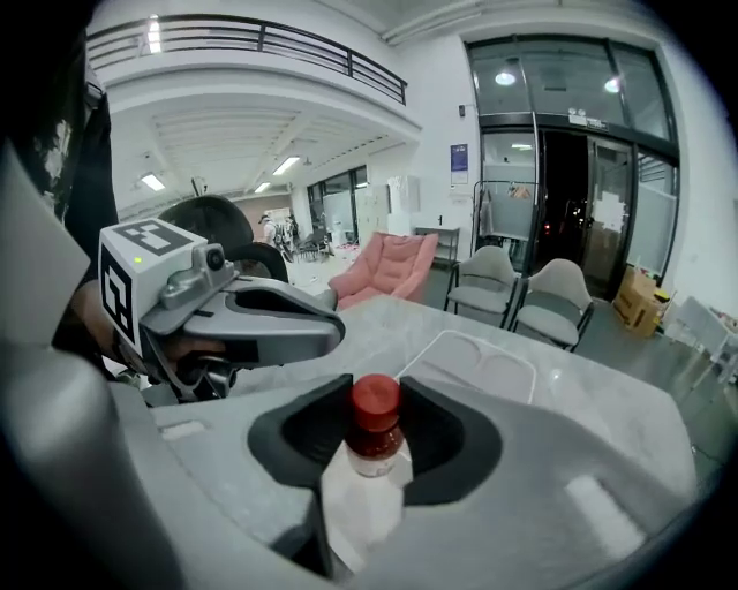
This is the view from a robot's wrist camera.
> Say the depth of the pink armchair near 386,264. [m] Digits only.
1.550
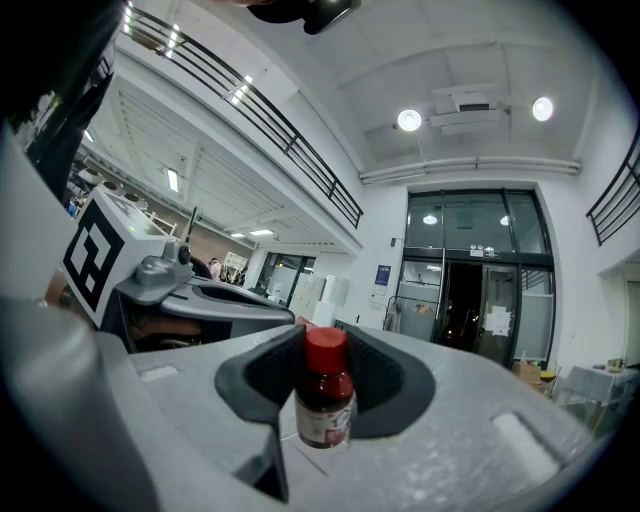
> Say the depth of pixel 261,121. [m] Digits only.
2.052
